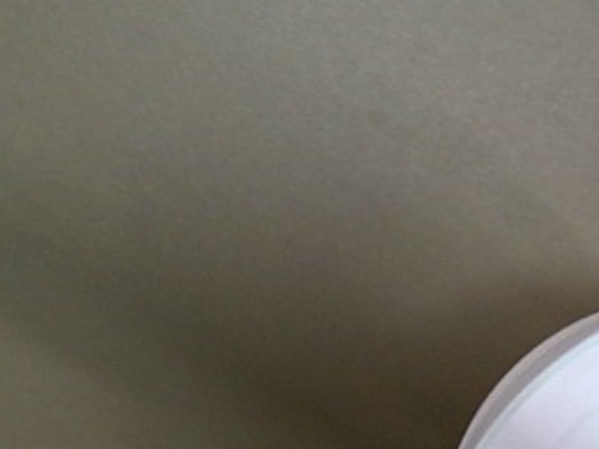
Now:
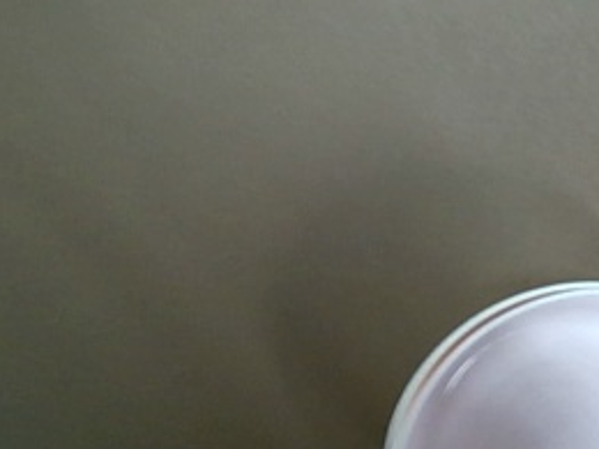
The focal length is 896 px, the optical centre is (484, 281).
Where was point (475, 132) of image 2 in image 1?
out of view
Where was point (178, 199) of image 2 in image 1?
out of view
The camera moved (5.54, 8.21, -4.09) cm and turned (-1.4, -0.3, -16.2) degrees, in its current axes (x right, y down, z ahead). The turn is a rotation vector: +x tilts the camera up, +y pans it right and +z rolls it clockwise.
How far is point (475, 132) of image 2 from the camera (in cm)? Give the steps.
In image 1: out of view, so can't triangulate
Depth ≈ 29.4 cm
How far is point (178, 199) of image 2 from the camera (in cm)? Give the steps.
In image 1: out of view, so can't triangulate
Depth ≈ 29.5 cm
